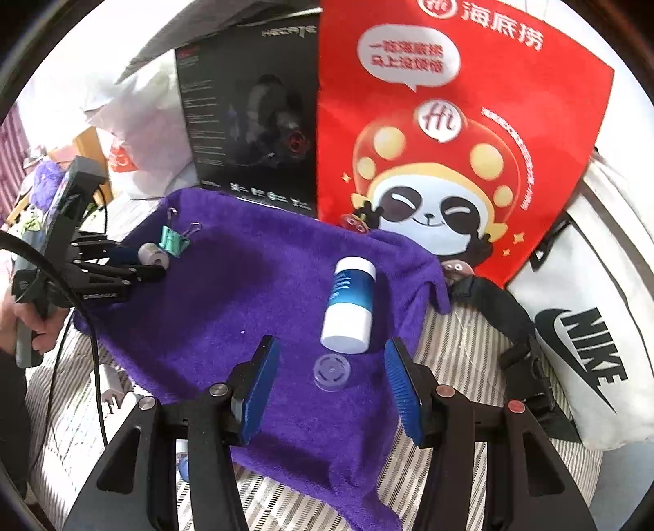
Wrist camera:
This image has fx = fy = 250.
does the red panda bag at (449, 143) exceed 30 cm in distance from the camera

Nope.

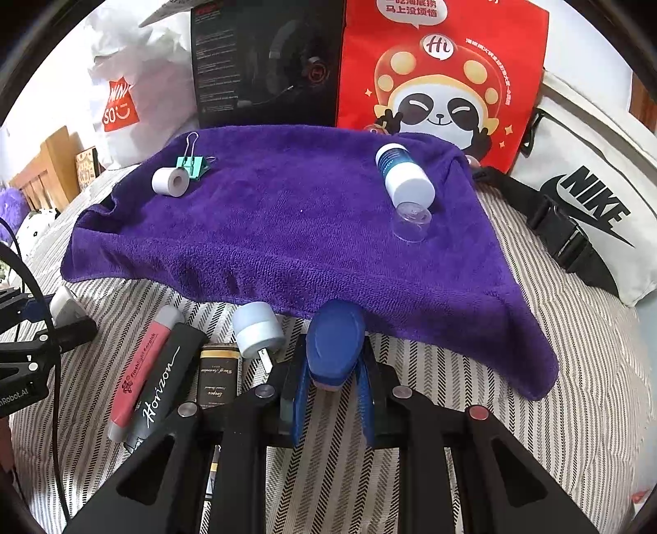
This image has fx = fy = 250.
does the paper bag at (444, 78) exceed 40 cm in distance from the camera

Nope.

